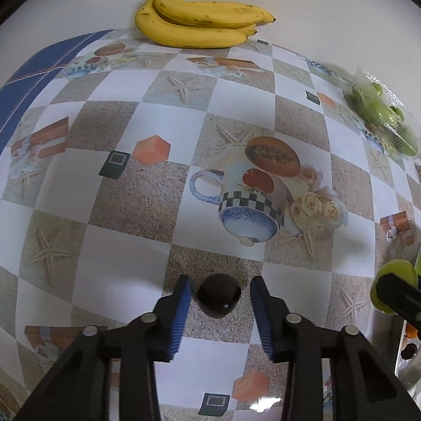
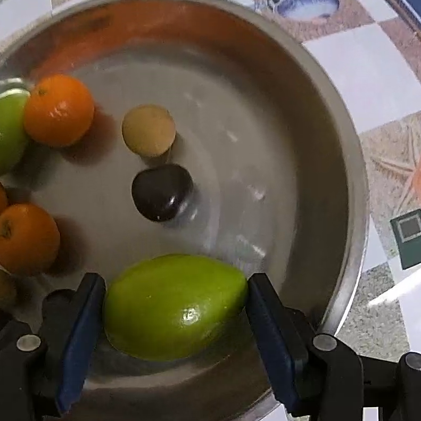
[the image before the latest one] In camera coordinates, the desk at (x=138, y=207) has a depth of 132 millimetres.
